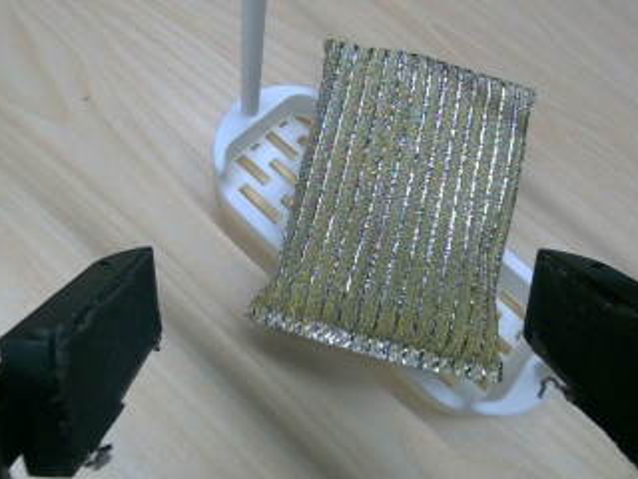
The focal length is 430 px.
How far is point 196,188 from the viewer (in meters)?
0.195

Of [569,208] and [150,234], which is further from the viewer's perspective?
[569,208]

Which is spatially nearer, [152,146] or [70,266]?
[70,266]

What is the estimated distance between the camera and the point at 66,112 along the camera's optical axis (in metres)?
0.198

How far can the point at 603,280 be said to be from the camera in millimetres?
78

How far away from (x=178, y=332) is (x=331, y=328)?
6.5 cm

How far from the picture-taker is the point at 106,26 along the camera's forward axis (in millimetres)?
219

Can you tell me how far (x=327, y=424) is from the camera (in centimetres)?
17.0

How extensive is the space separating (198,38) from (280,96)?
75mm

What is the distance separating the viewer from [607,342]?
7.4cm

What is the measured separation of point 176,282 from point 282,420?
70 millimetres

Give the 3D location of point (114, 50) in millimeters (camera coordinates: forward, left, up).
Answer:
(215, 104, 96)

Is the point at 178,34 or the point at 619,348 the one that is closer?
the point at 619,348

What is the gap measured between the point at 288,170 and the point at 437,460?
0.133 m

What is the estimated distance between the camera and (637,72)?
0.889ft

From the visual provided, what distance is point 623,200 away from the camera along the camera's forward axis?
0.234 m

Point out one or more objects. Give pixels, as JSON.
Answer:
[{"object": "sponge", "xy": [403, 204]}]

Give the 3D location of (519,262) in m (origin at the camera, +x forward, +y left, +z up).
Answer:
(0.192, -0.087, -0.010)
